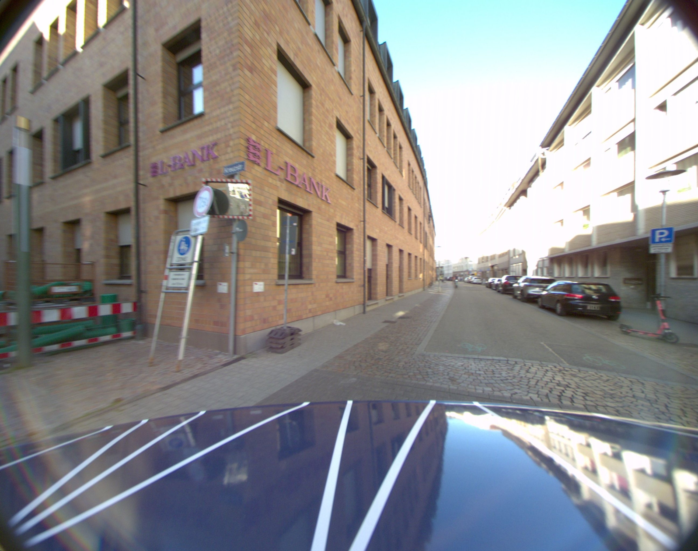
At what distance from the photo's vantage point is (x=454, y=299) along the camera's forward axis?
16.8 m

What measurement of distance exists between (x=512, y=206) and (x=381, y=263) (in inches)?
1227

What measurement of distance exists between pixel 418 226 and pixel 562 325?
16.6 meters

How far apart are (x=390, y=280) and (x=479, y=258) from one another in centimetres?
5974

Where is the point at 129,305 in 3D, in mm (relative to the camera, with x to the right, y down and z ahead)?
(-5783, 709, 6425)

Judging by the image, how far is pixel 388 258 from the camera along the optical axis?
1536cm

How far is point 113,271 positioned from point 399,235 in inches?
563

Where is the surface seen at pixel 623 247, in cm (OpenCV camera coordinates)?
(1339, -150, 1201)

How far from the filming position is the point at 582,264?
1578 cm

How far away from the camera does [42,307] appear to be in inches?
211

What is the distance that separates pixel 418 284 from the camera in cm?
2364

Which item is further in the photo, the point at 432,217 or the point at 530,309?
the point at 432,217

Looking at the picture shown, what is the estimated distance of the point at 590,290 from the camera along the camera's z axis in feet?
30.3

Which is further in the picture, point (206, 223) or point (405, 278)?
point (405, 278)

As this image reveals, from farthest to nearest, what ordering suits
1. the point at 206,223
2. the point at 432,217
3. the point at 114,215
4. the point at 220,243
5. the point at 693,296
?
the point at 432,217, the point at 693,296, the point at 114,215, the point at 220,243, the point at 206,223

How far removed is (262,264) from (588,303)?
37.6 ft

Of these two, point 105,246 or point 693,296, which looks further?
point 693,296

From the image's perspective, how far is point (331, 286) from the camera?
8.25 meters

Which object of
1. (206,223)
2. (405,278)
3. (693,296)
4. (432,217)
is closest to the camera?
(206,223)

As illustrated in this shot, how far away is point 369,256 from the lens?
1236 cm

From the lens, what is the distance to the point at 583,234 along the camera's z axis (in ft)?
48.9

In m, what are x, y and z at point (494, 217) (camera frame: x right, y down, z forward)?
(32.06, -13.60, 54.65)

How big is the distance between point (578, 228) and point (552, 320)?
11.2 meters
